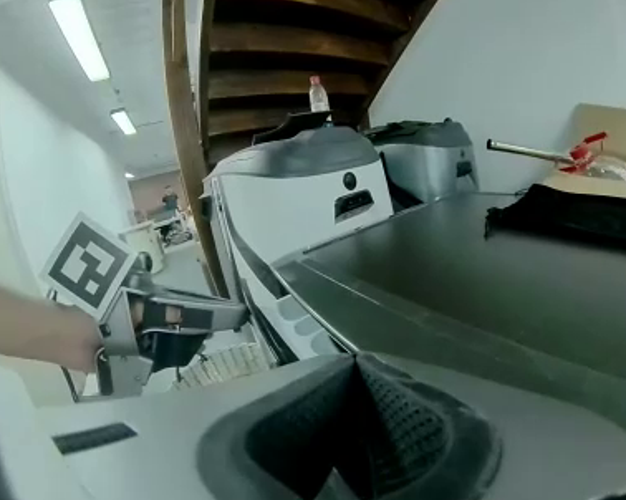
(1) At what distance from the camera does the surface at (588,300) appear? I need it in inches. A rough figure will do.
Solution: Estimated at 5 in.
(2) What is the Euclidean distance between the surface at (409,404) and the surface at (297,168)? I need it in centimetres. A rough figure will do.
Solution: 61 cm or so.
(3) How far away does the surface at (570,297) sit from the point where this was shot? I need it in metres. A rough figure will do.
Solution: I'd say 0.13 m.
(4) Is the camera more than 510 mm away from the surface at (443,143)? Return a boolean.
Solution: True
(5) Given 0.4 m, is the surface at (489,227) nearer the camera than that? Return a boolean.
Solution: True
